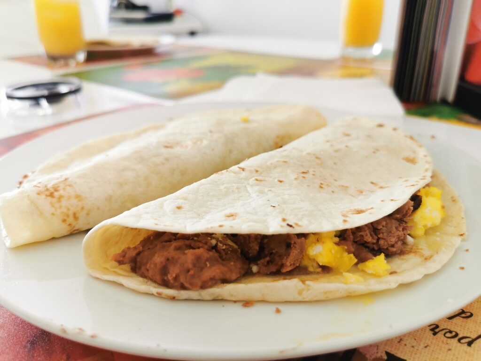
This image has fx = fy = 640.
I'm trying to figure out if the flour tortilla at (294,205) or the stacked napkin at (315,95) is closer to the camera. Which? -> the flour tortilla
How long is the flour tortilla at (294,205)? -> approx. 0.164 meters
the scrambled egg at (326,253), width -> approx. 0.022 meters
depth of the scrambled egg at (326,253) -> approx. 0.270 meters
